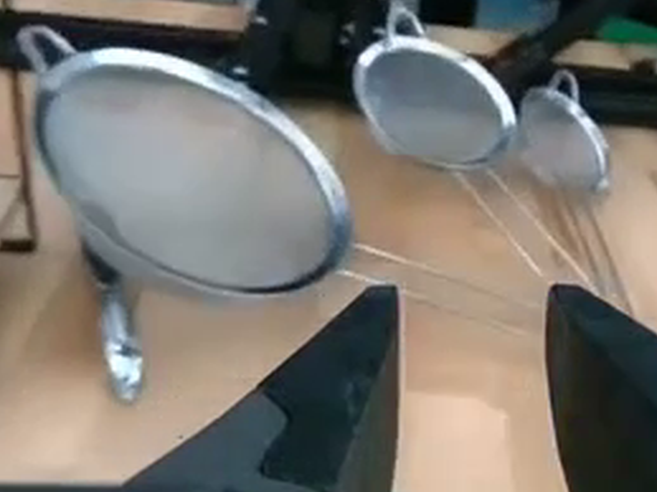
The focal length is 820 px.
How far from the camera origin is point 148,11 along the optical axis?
747 mm

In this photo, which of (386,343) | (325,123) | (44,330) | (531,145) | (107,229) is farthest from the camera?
(325,123)

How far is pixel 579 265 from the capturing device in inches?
19.59

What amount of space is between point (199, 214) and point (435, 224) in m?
0.154

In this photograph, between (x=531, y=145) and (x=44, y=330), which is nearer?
(x=44, y=330)

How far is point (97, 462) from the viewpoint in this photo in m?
0.365

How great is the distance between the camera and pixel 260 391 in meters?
0.076

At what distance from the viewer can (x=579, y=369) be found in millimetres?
89

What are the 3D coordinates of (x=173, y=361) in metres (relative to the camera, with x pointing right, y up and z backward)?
(-0.074, -0.055, -0.414)

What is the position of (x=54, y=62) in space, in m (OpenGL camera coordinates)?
(-0.146, 0.099, -0.444)

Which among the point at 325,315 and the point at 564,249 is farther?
the point at 564,249

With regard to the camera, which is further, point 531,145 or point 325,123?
point 325,123

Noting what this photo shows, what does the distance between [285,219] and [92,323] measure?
0.383ft

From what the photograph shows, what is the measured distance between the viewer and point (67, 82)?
1.414ft

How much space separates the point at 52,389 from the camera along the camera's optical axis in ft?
1.298

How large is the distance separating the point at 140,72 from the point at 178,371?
0.178 metres

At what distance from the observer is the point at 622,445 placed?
78mm

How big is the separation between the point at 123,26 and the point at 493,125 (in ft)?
1.065

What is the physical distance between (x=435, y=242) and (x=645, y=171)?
0.202m

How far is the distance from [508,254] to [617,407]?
432 mm

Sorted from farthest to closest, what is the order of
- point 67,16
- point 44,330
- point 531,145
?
point 67,16, point 531,145, point 44,330

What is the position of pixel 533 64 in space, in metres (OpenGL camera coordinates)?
(0.161, 0.142, -0.624)

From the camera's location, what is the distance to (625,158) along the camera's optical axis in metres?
0.614
